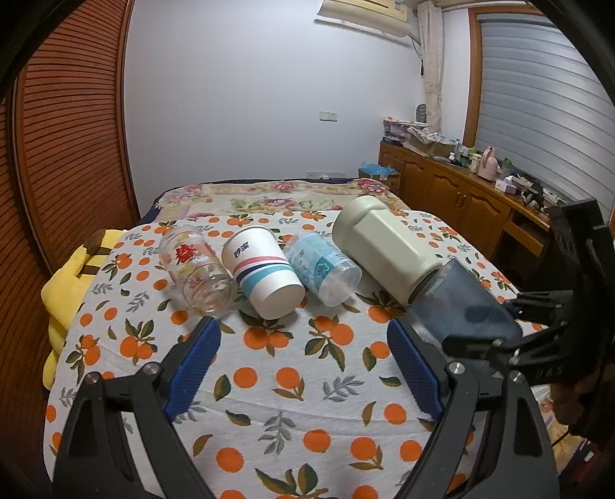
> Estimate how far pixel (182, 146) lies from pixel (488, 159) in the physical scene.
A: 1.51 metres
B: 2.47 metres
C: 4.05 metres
B: 2.47 metres
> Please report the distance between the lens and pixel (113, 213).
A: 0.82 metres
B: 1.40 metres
A: 0.82 metres
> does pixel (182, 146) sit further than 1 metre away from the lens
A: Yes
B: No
A: Yes
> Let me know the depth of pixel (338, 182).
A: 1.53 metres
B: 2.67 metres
A: 1.53 metres
